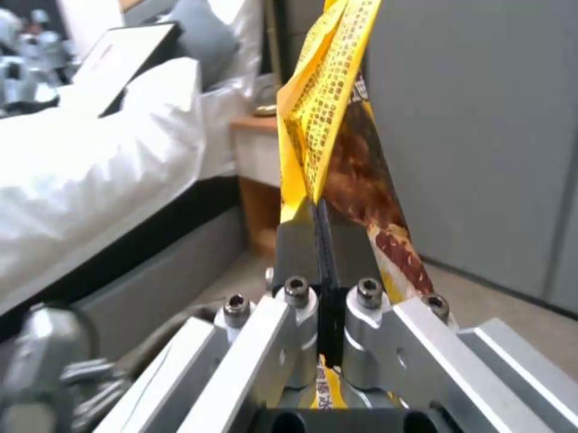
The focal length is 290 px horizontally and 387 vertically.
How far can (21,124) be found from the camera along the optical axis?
2.892 feet

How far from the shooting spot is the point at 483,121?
30.17 inches

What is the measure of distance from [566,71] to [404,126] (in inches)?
15.21

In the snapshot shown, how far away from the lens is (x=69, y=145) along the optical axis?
2.629ft

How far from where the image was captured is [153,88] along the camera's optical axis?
880 mm

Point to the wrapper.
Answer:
(337, 121)

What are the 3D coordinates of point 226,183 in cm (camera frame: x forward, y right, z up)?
(116.1, -24.2, 9.7)

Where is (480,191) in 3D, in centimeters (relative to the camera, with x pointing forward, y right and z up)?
(83.2, 55.5, 5.2)

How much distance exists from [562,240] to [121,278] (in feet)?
4.091

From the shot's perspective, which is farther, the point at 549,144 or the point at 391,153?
the point at 391,153

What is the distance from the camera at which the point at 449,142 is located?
0.848m

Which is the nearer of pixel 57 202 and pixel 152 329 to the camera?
pixel 57 202

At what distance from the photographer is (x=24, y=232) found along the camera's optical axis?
0.735 metres

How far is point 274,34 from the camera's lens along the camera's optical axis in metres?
1.076

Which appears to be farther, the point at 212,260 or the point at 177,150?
the point at 212,260

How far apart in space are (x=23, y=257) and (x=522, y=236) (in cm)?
131.4

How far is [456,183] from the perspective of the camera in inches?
34.35

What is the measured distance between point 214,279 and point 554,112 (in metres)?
1.101
